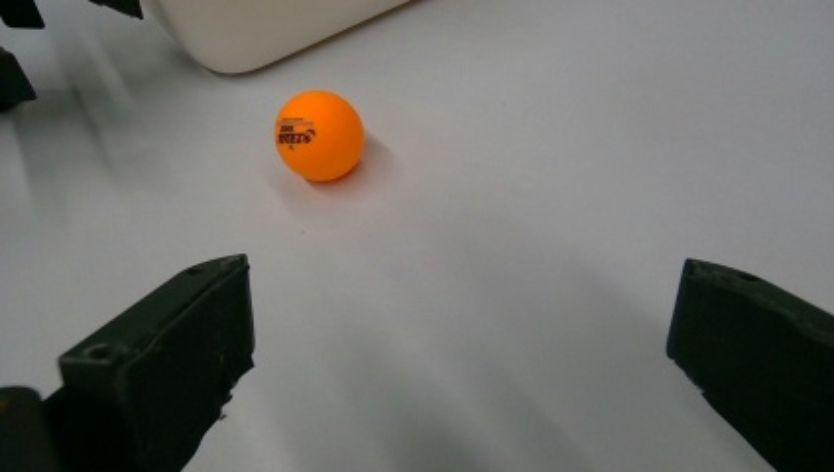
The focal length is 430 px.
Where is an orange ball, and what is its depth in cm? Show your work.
Location: (319, 132)
Endpoints: (319, 91), (319, 179)
Size in pixels = 179 - 91 = 88 px
True size: about 3.8 cm
Depth = focal length * true size / size in pixels = 430 * 3.8 / 88 = 18.6 cm
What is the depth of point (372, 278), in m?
0.17
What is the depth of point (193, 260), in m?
0.18
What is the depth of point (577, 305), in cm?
15.3
